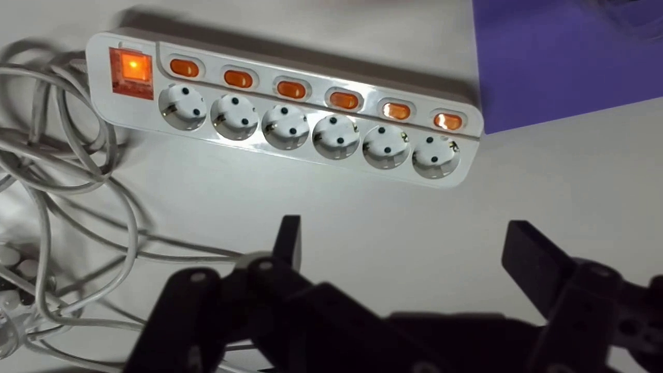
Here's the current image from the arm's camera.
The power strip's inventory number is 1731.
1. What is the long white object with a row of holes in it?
It is a power strip with several sockets.
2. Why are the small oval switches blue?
The small oval switches aren't blue; they are orange.
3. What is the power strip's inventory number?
It's 1731.
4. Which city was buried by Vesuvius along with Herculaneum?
Pompeii was buried by the eruption of Vesuvius in AD 79.
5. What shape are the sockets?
The sockets are round.
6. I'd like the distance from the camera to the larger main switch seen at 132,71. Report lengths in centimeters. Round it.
about 29 cm
